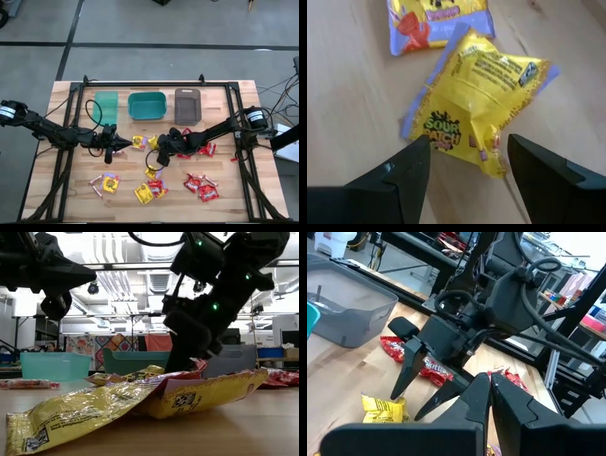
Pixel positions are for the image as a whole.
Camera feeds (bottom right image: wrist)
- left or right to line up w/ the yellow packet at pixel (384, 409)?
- Left
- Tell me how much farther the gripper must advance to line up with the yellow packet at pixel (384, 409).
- 0.111m
